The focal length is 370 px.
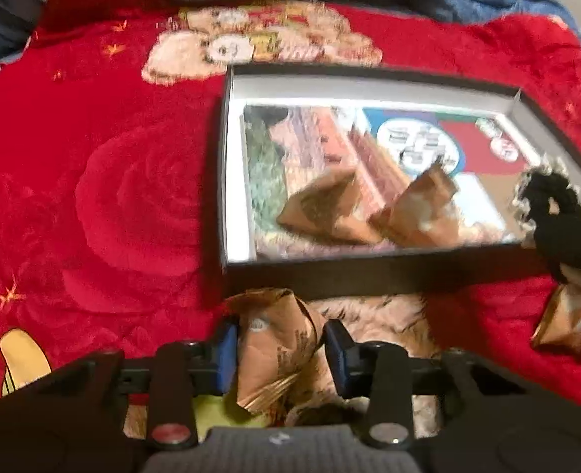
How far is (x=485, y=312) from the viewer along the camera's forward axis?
200 millimetres

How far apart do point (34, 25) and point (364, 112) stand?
51.5 centimetres

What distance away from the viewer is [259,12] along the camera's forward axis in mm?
507

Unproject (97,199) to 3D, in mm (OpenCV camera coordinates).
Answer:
(-129, -25, 226)

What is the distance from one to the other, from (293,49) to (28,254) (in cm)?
36.4

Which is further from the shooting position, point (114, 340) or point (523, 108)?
point (523, 108)

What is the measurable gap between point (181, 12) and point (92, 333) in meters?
0.53

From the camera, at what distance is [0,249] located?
185mm

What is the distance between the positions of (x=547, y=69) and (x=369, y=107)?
44.1cm

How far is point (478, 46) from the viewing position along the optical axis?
53.1cm

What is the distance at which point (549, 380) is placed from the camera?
0.562 feet

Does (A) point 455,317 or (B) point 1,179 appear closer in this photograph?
(A) point 455,317

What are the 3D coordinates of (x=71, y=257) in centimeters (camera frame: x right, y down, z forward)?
(-12.8, 1.2, 19.2)

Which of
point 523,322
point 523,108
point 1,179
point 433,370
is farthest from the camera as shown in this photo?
point 523,108

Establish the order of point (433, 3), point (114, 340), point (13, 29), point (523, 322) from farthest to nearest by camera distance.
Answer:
point (433, 3)
point (13, 29)
point (523, 322)
point (114, 340)

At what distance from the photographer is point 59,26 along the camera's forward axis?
41.3 cm

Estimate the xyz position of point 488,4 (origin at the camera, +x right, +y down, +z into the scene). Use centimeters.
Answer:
(42.7, -49.4, 60.0)

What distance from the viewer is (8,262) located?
0.598 ft

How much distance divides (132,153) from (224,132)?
82mm

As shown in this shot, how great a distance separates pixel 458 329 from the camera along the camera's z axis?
19.3cm

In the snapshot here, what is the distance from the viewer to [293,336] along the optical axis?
0.447ft

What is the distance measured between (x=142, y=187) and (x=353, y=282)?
153mm

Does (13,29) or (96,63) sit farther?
(13,29)
